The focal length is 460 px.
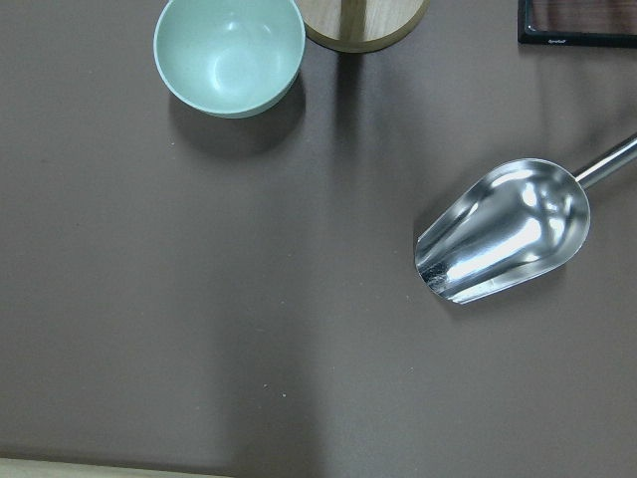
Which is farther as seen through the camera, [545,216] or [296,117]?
[296,117]

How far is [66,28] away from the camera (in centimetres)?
47.4

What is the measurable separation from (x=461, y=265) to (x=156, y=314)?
28.2 centimetres

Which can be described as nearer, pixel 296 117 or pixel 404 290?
pixel 404 290

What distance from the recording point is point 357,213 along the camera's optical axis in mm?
433

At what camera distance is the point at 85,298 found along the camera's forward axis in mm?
436

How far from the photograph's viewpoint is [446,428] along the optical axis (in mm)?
404

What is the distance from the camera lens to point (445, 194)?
16.98 inches

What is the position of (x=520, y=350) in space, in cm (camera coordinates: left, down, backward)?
(-17.8, 10.0, -41.0)

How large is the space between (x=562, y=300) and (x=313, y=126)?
28.0 centimetres

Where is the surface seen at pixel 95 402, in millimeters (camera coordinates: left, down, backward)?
(207, 152, -424)

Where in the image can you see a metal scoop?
(504,231)

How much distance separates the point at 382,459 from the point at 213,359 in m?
0.175

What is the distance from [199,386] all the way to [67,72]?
0.342 m

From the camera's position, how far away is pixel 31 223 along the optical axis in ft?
1.473

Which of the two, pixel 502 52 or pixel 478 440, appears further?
pixel 502 52

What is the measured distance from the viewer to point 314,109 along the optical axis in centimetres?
44.9

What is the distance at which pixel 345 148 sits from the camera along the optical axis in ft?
1.450
